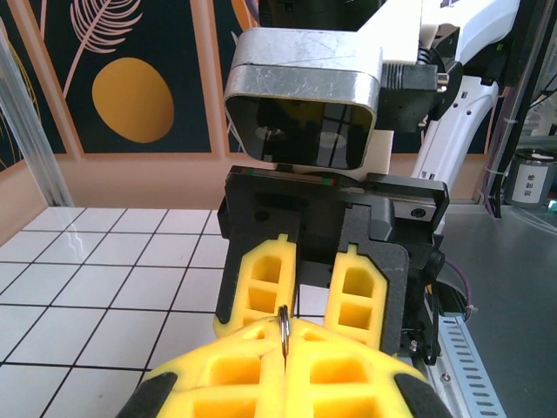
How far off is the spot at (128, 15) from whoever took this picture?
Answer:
0.644 m
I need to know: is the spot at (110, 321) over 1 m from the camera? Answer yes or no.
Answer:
No
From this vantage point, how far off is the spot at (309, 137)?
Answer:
0.114 m
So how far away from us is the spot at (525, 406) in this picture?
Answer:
0.397 m
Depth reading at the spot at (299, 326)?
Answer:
0.085 m
